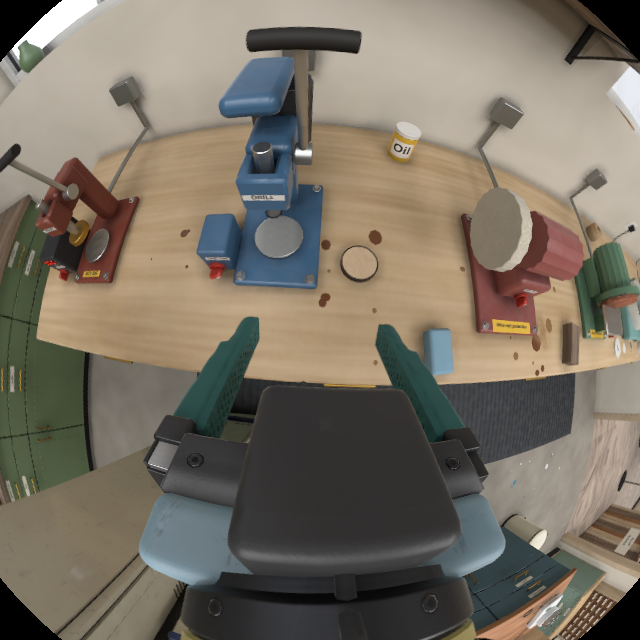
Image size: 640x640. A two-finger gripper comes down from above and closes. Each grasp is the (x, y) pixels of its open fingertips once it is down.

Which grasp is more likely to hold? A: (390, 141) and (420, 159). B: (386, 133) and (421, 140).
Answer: B

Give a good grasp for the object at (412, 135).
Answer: [[389, 131], [420, 145]]

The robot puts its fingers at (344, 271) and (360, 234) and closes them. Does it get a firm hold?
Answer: No

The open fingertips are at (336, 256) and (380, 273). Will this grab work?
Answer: Yes

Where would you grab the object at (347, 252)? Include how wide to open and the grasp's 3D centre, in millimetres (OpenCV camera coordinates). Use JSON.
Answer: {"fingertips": [[336, 253], [380, 275]], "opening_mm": 90, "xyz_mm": [71, -102, 445]}

